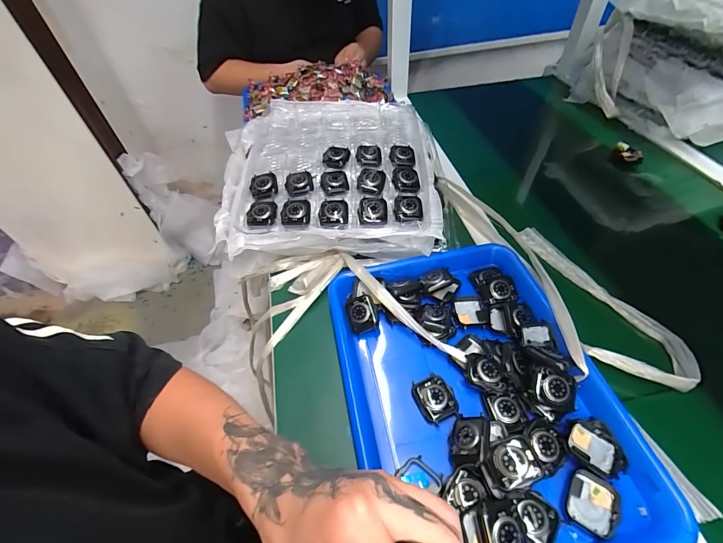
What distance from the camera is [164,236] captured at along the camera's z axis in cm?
134.9

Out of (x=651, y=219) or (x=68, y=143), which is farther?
(x=68, y=143)

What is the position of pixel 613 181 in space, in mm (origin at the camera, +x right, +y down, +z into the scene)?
(541, -193, 745)

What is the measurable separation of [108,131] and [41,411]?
1.157m

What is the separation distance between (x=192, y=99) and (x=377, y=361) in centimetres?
131.6

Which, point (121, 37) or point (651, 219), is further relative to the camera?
point (121, 37)

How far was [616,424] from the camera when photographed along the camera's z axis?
0.319 m

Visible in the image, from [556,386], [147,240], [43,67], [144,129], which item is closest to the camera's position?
[556,386]

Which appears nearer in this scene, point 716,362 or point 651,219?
point 651,219

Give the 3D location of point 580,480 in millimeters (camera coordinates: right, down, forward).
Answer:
(192, 183, 304)

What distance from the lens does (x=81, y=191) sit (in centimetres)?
116.2

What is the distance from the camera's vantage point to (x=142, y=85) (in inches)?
50.81

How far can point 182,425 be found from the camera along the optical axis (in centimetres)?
29.9

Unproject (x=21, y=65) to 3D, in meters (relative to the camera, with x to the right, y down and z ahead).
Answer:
(-0.892, -0.539, 0.907)

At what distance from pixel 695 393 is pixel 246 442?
1207mm

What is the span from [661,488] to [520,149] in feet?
3.196

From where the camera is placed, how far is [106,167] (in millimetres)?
1112

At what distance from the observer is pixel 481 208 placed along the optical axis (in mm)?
505

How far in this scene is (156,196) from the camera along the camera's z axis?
127.1 cm

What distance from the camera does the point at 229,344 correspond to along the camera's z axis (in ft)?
3.971

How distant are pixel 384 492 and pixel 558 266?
1.294 ft

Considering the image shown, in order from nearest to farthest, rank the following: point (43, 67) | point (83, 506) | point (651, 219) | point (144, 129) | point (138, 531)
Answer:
point (83, 506) < point (138, 531) < point (651, 219) < point (43, 67) < point (144, 129)

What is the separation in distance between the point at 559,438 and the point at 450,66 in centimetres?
140.1
